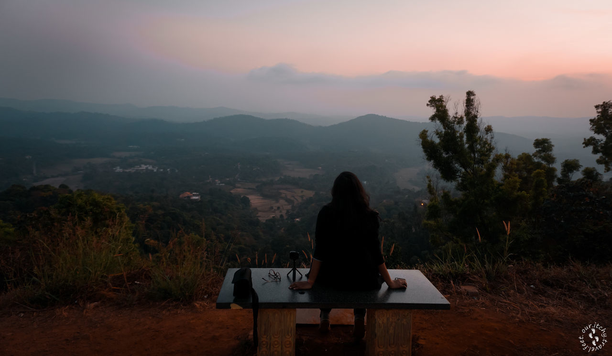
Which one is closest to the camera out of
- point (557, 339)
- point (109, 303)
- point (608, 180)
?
point (557, 339)

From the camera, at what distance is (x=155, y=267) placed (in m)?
3.73

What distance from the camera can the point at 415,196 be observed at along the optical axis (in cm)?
5238

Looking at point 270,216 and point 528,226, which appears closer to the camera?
point 528,226

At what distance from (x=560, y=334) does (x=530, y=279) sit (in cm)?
123

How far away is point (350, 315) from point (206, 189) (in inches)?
2615

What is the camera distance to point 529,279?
12.8 feet

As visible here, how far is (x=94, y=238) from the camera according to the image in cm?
380

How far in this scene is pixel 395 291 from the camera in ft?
7.91

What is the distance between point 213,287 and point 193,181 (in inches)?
3119

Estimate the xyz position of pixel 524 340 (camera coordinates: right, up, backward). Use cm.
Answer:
(178, -132, -269)

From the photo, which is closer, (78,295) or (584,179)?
(78,295)

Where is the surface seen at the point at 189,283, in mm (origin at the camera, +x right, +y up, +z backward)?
(-1254, -1136, -3547)

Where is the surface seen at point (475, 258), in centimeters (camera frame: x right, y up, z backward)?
(206, -97, -400)

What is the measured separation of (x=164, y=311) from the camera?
3258 mm

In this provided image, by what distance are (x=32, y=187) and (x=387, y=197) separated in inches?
1889

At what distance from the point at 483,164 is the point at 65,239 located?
1621cm

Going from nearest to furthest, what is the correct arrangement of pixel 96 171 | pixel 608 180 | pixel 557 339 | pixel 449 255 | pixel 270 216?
pixel 557 339, pixel 449 255, pixel 608 180, pixel 270 216, pixel 96 171

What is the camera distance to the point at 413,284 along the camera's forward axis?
2.57 metres

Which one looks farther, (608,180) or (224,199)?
(224,199)

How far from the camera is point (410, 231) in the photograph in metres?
27.8

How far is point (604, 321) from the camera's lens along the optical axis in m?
3.00

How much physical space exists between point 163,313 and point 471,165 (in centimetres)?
1569
